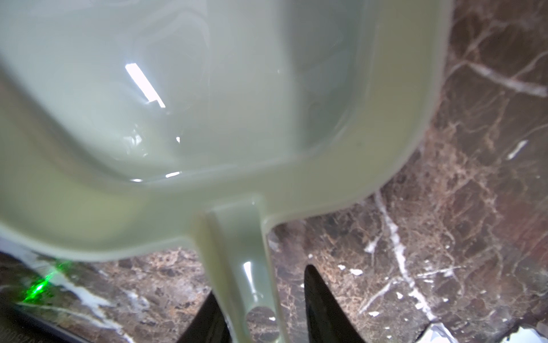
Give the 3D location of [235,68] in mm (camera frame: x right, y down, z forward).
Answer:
(-11, -29, 62)

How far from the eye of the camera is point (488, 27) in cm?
6.6

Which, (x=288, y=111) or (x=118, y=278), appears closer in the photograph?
(x=288, y=111)

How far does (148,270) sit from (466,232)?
0.583 ft

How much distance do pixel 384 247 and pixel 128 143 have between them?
13.4 cm

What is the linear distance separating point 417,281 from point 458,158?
0.285 feet

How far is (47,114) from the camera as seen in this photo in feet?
0.201

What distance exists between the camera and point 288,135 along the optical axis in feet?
0.242

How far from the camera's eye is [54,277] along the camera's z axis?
91mm

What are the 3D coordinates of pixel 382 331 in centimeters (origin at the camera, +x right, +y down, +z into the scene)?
(9.3, 12.5, 15.6)

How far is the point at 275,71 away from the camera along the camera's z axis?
64 mm

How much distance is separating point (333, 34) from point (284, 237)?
3.26 inches

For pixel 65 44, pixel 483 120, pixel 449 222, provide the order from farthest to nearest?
pixel 449 222 → pixel 483 120 → pixel 65 44

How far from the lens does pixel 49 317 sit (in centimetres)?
10.2

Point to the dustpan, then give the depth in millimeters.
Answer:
[207,119], 68 millimeters

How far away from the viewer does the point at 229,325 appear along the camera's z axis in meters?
0.075

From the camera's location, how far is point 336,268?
11.3 centimetres

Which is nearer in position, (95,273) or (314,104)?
(314,104)
